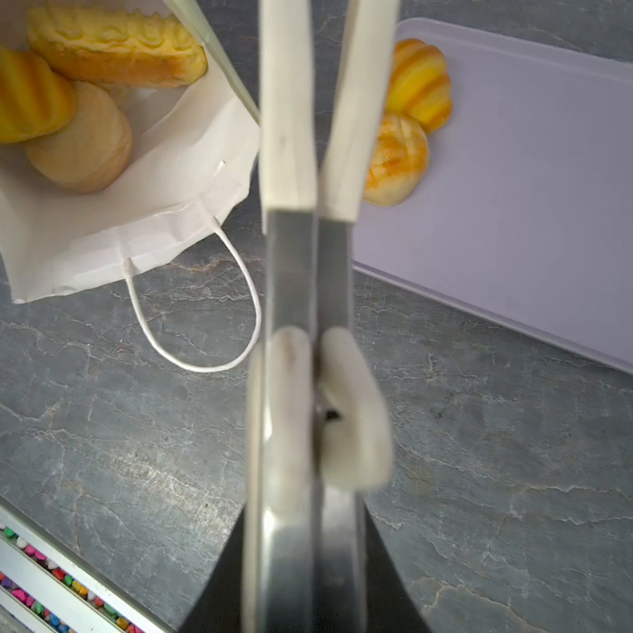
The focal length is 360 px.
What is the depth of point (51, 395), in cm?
34.4
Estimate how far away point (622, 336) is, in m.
0.30
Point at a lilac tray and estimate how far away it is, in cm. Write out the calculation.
Position in the image: (600, 214)
Edges: (554, 344), (620, 62)
Apparent span = sqrt((620 - 554)^2 + (344 - 62)^2) = 290 px
True span ≈ 27.6 cm
Distance = focal length * true span / apparent span = 360 * 27.6 / 290 = 34.3 cm
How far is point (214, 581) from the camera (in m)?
0.07
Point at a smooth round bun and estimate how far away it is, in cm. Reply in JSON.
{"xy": [399, 161], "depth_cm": 30.6}
